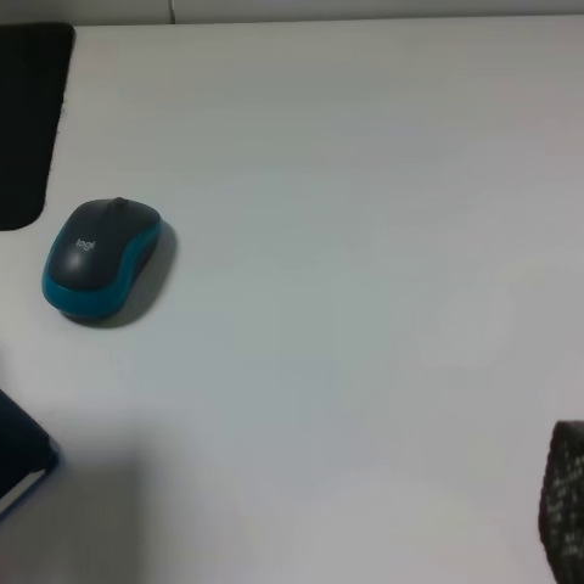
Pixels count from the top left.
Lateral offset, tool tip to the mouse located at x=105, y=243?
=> 8 centimeters to the left
